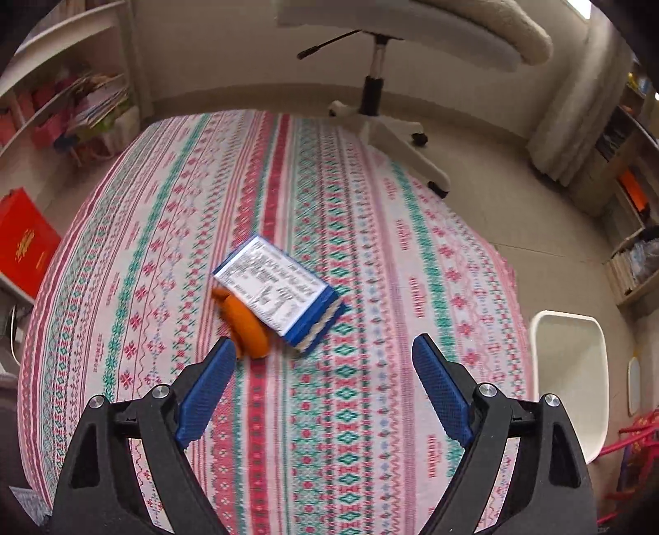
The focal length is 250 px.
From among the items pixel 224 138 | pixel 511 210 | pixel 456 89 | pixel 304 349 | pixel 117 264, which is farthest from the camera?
pixel 456 89

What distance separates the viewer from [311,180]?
28.7 centimetres

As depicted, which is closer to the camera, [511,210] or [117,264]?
[117,264]

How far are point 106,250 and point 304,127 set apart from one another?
34.1 centimetres

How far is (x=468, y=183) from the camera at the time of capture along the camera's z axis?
2.478 feet

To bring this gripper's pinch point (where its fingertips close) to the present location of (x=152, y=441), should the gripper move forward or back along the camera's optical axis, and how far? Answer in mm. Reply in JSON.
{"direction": "back", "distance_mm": 85}

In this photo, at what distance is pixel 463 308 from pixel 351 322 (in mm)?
115

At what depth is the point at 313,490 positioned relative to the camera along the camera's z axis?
138mm

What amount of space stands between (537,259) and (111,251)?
3.409 feet

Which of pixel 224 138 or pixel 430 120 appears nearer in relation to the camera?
pixel 224 138

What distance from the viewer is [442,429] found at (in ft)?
0.538

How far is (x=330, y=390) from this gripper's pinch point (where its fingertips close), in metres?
0.075

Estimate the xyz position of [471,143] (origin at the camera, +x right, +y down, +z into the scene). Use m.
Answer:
(0.687, -0.603, 0.926)

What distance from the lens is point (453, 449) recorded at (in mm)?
155

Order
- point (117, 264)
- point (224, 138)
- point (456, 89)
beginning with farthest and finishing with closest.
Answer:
1. point (456, 89)
2. point (224, 138)
3. point (117, 264)

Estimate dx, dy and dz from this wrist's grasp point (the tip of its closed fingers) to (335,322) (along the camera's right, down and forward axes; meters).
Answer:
(0.010, 0.006, 0.077)

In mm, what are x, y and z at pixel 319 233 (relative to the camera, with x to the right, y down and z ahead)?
(-5, -39, 253)

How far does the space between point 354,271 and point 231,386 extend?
0.147 meters

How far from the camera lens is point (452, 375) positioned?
78mm

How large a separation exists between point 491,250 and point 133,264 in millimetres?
422

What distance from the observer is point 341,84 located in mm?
904

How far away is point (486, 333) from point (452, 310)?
46 millimetres

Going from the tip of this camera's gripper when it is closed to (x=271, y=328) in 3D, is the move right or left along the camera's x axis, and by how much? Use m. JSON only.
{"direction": "left", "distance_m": 0.043}

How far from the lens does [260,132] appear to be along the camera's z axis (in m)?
0.344

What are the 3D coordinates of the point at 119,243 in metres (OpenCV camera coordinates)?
(-0.249, -0.036, 0.233)

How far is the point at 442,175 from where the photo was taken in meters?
0.608
